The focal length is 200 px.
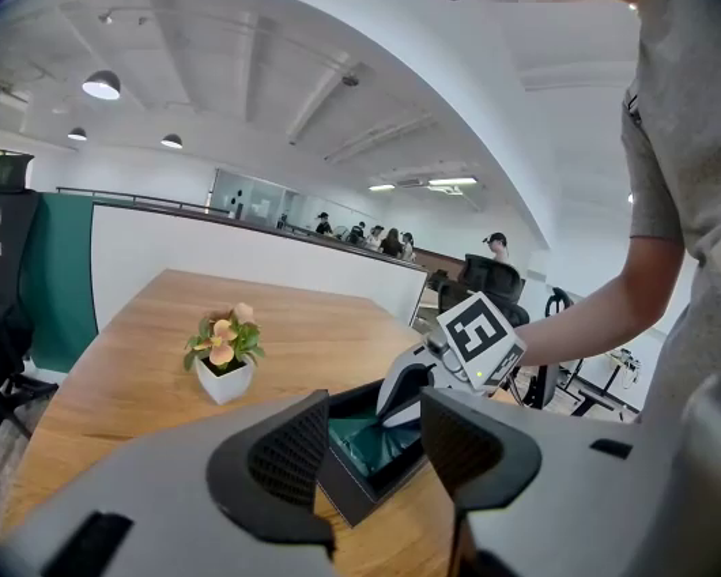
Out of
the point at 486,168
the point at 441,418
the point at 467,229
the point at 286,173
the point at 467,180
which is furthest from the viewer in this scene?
the point at 286,173

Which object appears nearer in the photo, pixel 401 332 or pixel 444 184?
pixel 401 332

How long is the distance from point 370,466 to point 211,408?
0.820 ft

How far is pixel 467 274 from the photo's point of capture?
1014mm

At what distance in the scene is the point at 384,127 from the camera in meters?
3.419

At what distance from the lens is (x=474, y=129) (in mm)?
1237

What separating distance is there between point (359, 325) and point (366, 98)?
399.3 cm

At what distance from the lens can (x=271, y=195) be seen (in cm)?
525.6

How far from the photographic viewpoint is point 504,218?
12.562 ft

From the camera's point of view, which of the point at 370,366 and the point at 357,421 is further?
the point at 370,366

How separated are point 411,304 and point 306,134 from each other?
5445 mm

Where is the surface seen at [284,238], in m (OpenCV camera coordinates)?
(-0.333, -0.218, 0.866)

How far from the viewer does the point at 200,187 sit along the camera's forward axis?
4.211m

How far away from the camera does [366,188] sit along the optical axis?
5740 mm

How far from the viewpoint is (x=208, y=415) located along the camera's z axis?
0.784 feet

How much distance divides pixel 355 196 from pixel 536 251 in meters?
4.844

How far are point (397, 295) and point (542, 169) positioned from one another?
9.520ft

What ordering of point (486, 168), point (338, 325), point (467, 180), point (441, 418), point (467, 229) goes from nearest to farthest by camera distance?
point (441, 418) → point (338, 325) → point (486, 168) → point (467, 180) → point (467, 229)

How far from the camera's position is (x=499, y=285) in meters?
0.852

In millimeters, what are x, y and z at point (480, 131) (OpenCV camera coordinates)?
(975, -1301, 1277)

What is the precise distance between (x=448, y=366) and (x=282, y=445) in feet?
0.627

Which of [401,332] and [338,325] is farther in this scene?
[401,332]

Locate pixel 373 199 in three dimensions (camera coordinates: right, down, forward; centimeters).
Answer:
(36.1, -261.3, 569.7)
